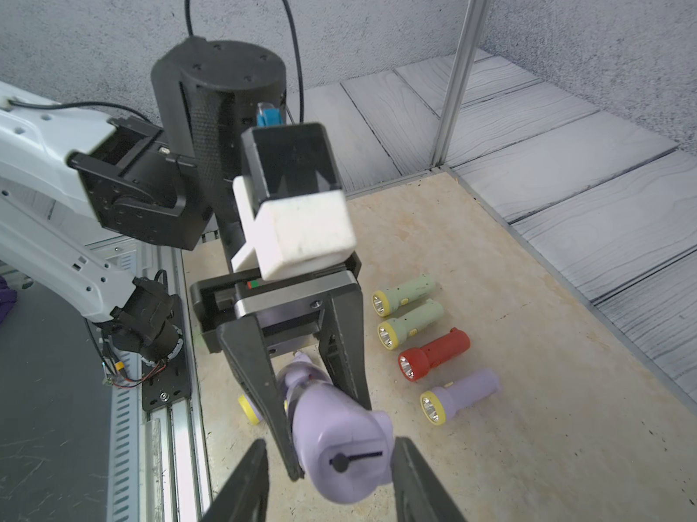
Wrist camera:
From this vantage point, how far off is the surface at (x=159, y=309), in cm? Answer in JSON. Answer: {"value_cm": 40}
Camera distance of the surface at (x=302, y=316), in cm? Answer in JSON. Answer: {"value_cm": 19}
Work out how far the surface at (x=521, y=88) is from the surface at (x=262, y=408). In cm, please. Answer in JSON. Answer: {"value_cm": 75}
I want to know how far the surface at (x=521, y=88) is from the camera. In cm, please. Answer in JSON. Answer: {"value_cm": 64}
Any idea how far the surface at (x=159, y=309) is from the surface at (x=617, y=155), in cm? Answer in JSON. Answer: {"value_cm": 77}
